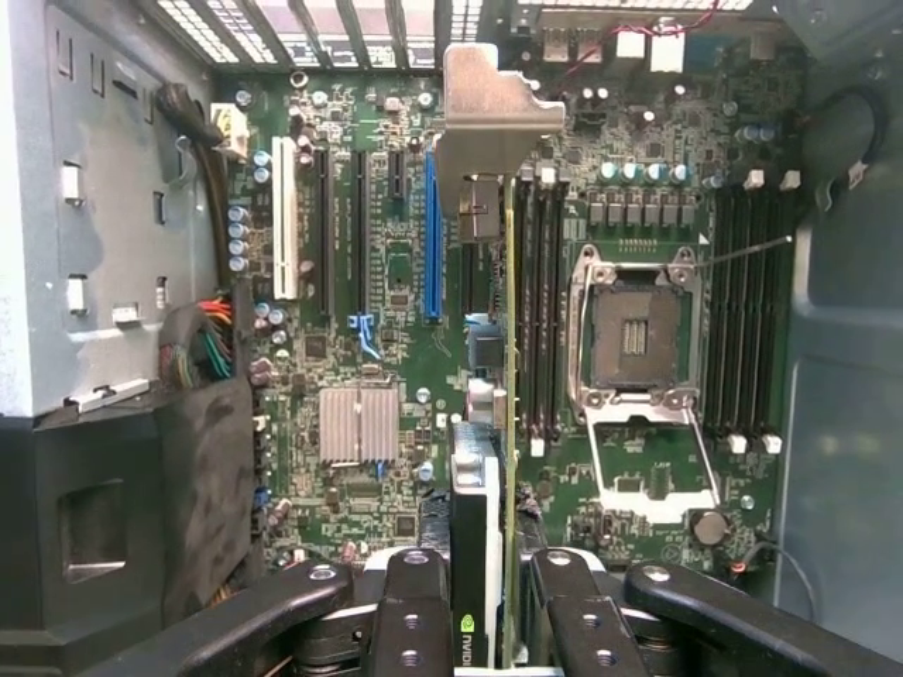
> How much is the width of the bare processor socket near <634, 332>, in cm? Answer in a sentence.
The bare processor socket near <634, 332> is approximately 4.9 cm in width.
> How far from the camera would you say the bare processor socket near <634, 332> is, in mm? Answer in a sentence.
The depth of the bare processor socket near <634, 332> is 318 mm.
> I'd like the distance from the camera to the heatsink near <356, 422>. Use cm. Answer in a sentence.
The depth of the heatsink near <356, 422> is 31.7 cm.
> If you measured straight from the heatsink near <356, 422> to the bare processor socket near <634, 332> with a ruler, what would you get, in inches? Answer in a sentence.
The distance from the heatsink near <356, 422> to the bare processor socket near <634, 332> is 6.6 in.
